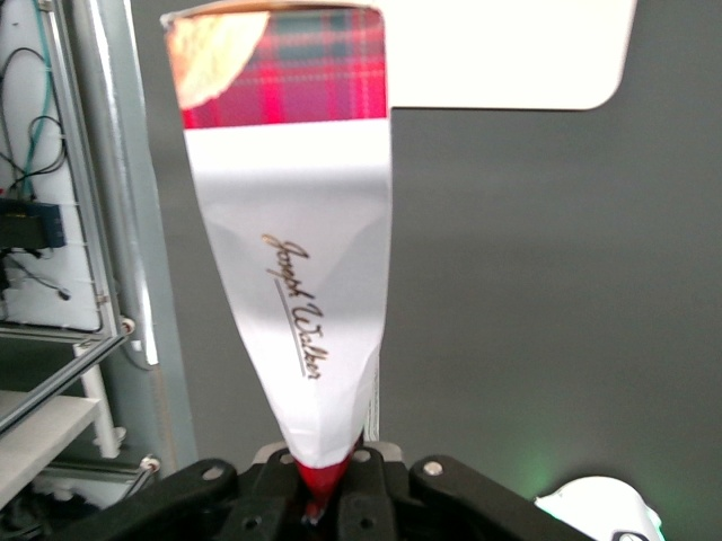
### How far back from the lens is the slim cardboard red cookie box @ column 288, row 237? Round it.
~8 centimeters.

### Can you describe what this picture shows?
A black gripper holds a white and red package with a tartan pattern over a grey surface, with a metal frame and cables off to the left.

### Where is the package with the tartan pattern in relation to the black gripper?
It is held between the gripper's black fingers.

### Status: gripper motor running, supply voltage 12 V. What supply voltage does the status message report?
12 V

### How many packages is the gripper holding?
The gripper is holding one package.

